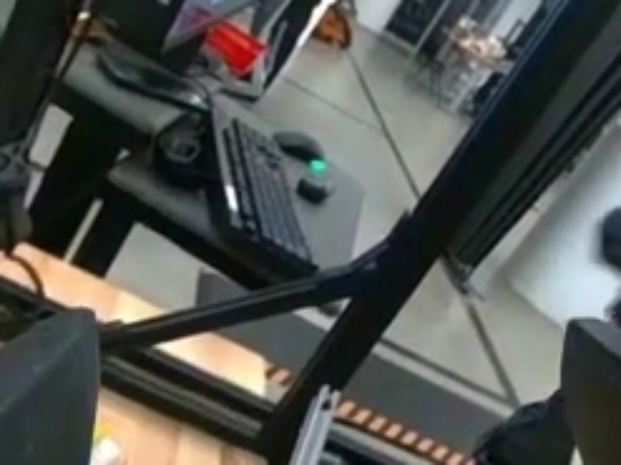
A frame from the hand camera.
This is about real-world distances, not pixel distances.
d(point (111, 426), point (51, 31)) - 352 millimetres
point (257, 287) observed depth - 1057 millimetres
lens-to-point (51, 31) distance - 627 millimetres
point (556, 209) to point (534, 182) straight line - 337 millimetres
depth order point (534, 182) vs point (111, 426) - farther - point (534, 182)
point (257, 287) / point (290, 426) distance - 289 millimetres
